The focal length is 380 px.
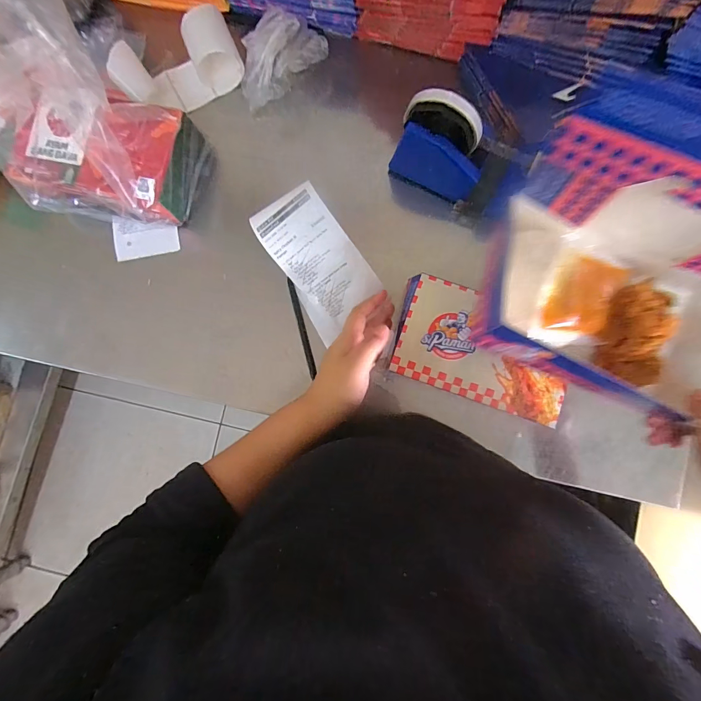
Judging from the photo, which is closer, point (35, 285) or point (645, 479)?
point (645, 479)

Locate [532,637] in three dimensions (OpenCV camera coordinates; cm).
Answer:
(10.5, 16.6, 21.7)

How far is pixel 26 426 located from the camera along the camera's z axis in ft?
3.70

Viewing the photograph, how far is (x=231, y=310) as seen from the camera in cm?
47.1

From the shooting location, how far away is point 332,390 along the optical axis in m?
0.34

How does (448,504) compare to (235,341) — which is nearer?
(448,504)

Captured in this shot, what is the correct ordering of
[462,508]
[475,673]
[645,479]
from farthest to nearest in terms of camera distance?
[645,479] → [462,508] → [475,673]

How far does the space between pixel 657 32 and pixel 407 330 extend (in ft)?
1.31

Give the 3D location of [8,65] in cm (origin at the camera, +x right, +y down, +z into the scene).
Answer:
(-30.4, -25.3, 33.5)

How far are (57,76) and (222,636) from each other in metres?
0.51

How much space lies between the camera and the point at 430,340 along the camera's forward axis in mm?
389

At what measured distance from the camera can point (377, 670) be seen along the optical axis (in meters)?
0.24

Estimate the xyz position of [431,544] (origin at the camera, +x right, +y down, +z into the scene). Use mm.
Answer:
(61, 146, 284)

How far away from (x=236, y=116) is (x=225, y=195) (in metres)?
0.10

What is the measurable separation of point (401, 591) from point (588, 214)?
0.984ft

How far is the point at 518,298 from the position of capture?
269mm

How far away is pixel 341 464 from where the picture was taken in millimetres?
318

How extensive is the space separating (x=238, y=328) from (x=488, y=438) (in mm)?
328

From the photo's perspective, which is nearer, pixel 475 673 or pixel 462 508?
pixel 475 673

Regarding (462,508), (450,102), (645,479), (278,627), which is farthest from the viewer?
(645,479)

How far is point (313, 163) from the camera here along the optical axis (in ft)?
1.57

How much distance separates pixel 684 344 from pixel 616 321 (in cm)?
7.5

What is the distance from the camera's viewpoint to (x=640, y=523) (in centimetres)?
47.8
